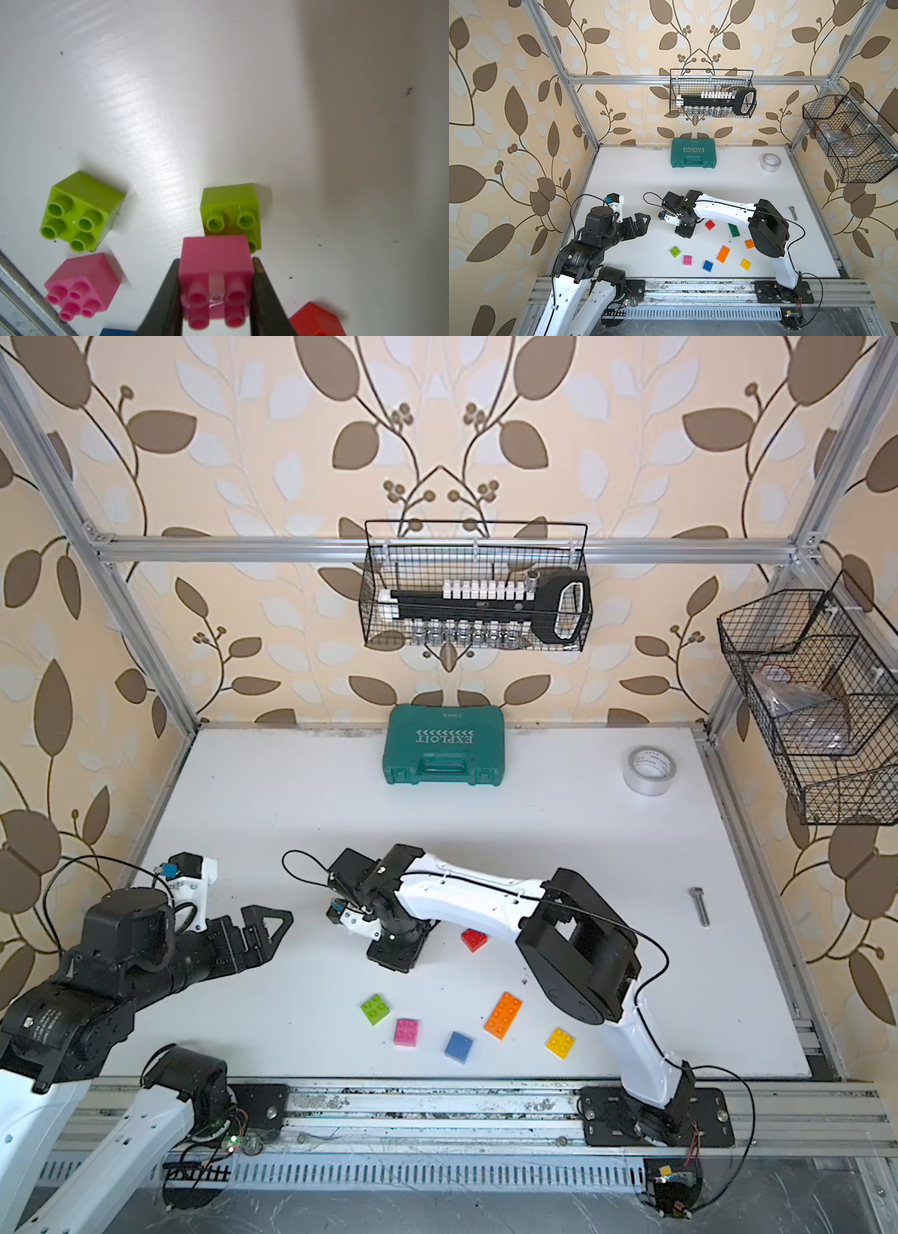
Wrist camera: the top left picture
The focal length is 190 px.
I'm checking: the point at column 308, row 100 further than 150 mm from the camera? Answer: nope
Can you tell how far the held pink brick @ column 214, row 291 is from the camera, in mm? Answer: about 77 mm
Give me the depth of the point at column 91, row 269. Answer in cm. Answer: about 12.5 cm
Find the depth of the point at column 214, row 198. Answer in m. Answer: about 0.110 m
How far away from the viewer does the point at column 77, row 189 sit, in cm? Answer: about 10.3 cm
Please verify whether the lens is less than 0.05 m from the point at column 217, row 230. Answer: nope
